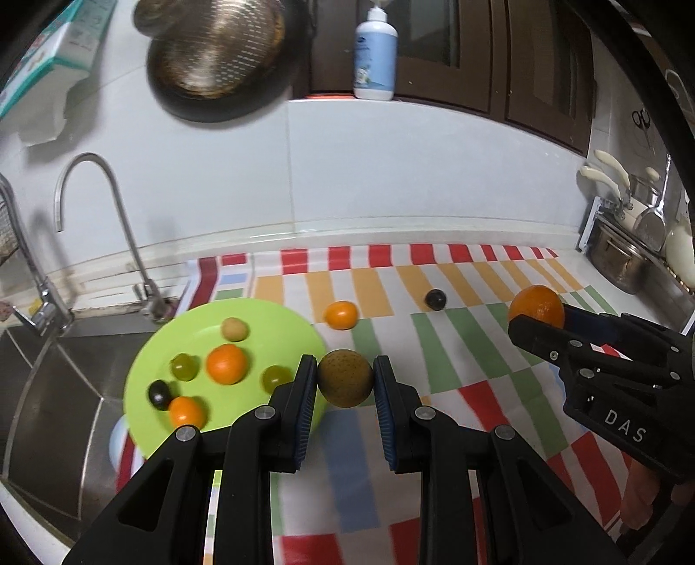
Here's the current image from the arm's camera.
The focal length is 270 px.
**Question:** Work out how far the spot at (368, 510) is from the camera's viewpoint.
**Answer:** 0.152 m

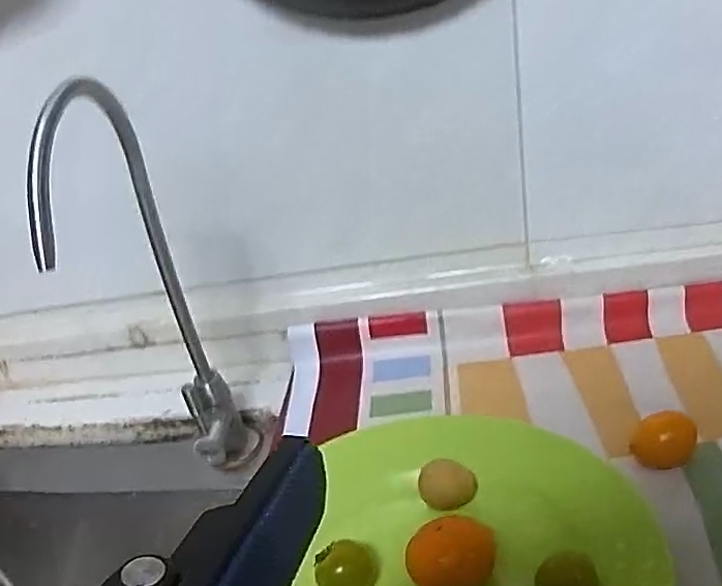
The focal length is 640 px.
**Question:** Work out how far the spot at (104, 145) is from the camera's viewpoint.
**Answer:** 0.425 m

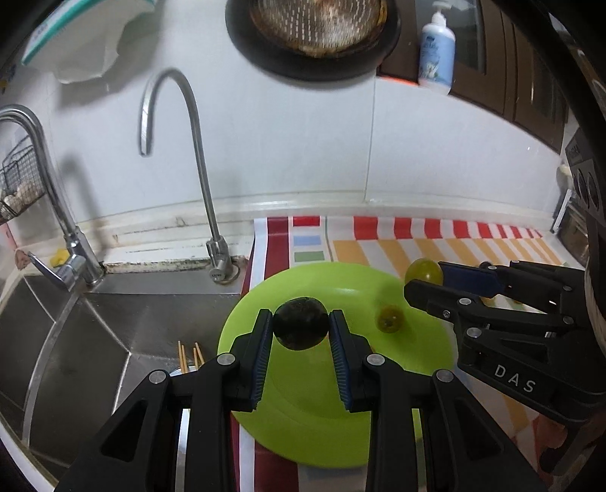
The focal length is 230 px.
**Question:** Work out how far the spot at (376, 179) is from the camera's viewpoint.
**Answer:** 0.345 m

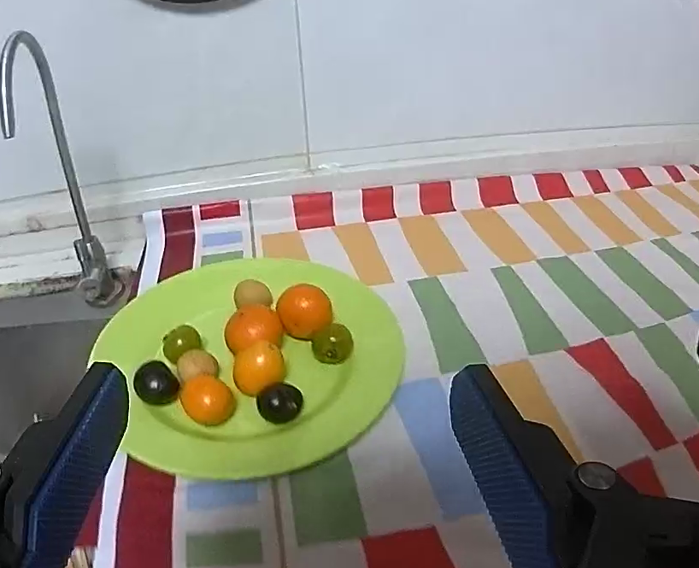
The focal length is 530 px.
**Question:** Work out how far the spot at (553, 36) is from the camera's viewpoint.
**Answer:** 0.515 m

